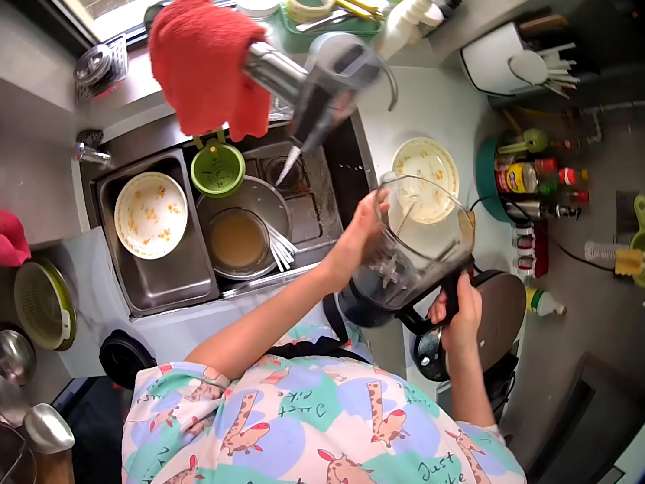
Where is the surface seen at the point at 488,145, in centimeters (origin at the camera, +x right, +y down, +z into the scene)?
(46.6, -26.8, 60.4)

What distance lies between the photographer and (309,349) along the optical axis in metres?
0.420

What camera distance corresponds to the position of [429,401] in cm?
26.8

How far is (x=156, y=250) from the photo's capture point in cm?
55.3

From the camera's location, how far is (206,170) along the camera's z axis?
1.934ft

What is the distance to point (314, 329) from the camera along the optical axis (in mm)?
494

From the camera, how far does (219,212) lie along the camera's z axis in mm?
638

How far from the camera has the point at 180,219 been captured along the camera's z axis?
564 millimetres

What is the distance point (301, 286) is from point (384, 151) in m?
0.425

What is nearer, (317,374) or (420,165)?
(317,374)

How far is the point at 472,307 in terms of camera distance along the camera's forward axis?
305 mm

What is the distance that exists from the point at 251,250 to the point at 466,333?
1.702ft

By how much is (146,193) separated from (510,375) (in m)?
1.375

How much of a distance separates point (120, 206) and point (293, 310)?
52.0cm

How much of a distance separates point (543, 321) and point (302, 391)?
1350 mm

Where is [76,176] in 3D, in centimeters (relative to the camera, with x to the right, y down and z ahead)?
(-58.7, -16.1, 41.9)

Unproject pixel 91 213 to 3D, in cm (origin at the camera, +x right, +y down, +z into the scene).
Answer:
(-53.2, -7.0, 44.5)

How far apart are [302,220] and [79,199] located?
2.036 ft

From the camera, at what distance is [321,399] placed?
24.8 cm
